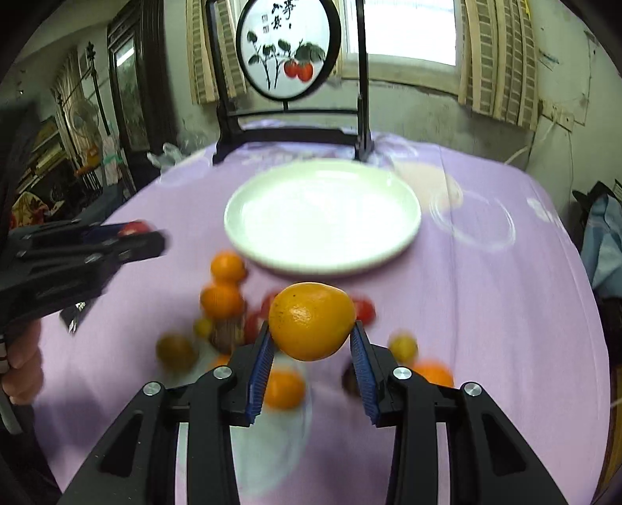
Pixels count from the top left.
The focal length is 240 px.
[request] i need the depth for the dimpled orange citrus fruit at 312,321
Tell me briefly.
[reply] About 0.10 m.
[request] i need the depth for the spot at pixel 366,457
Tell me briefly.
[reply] About 0.13 m.
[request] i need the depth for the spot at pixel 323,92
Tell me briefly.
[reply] About 0.95 m.
